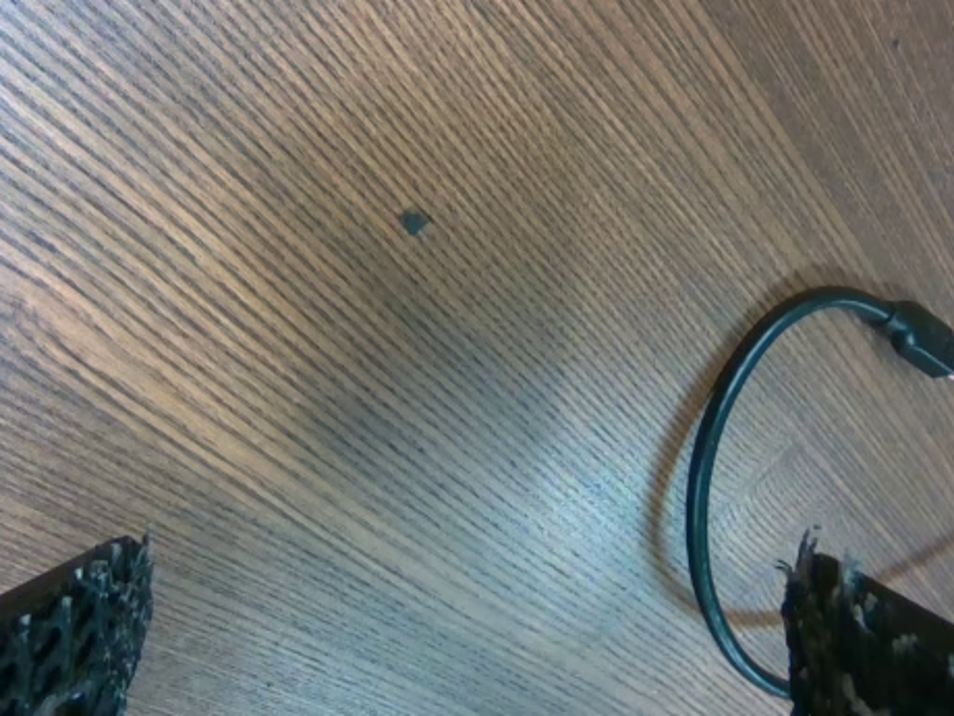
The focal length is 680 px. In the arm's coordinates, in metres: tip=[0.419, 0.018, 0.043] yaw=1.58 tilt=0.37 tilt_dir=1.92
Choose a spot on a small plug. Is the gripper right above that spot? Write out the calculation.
Small plug: at (921, 335)
Spot straight below the gripper: (385, 419)
Error right in the picture ≈ 0.149 m
Error up in the picture ≈ 0.007 m
Picture right, in the arm's axes = (cos(yaw), sin(yaw)) = (cos(1.58), sin(1.58)) = (-0.009, 1.000)
Picture up, in the arm's axes = (-sin(yaw), cos(yaw)) = (-1.000, -0.009)
Move = error right · picture right + error up · picture up = 0.149 · (-0.009, 1.000) + 0.007 · (-1.000, -0.009) = (-0.008, 0.149) m
Target = tip + move = (0.419, 0.018) + (-0.008, 0.149) = (0.411, 0.167) m
Distance to move = √((-0.008)² + 0.149²) = 0.149 m
Lined up (within 0.02 m)? 0.149 ≥ 0.02, so no
